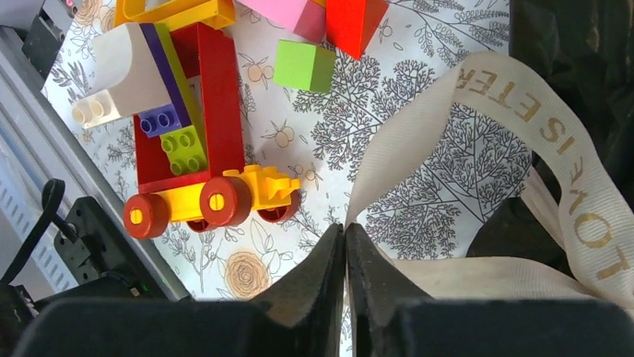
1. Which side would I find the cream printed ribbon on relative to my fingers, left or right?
Right.
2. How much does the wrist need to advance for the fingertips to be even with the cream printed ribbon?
35 millimeters.
